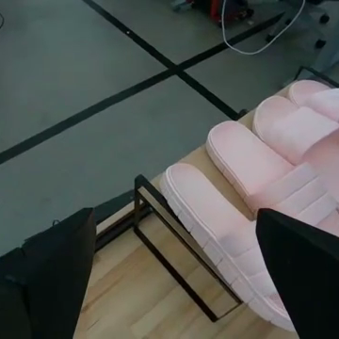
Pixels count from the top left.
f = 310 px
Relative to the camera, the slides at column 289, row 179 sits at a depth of 1.3 ft.
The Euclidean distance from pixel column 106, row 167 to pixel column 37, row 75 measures 3.0 ft.
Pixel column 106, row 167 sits 5.4 ft from the camera.
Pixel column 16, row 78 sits 6.5 ft from the camera.
